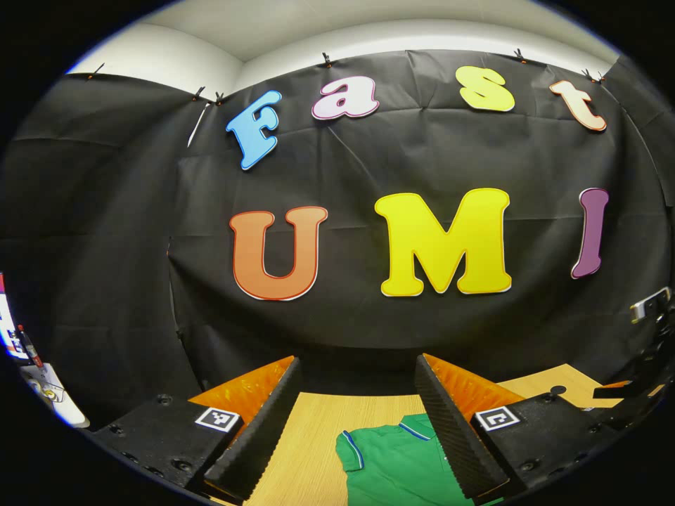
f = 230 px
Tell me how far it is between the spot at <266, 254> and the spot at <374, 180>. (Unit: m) Approx. 0.372 meters.
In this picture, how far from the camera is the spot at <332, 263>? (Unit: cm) Approx. 57.2 centimeters.
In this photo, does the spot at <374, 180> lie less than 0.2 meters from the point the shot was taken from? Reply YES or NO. NO.
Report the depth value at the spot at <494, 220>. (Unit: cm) Approx. 43.3 centimeters.
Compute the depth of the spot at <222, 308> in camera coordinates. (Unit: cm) Approx. 64.3 centimeters.
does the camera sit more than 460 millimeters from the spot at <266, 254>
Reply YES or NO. YES.
